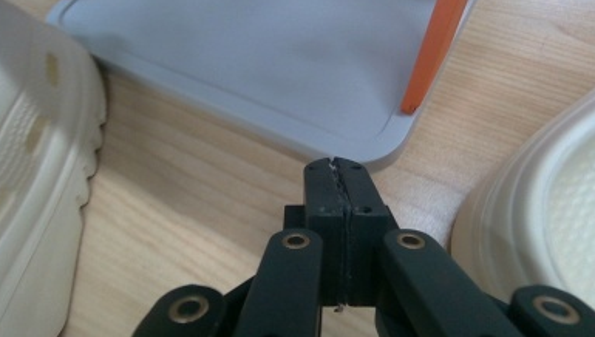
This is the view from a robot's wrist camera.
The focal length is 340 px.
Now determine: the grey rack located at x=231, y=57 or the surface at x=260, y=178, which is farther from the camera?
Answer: the grey rack located at x=231, y=57
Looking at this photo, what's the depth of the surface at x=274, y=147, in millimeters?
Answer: 160mm
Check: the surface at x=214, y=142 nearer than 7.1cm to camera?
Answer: no
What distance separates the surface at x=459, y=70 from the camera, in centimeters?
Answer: 15.7cm
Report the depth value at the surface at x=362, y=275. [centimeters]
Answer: 7.8cm
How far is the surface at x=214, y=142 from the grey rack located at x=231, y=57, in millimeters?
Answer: 48mm
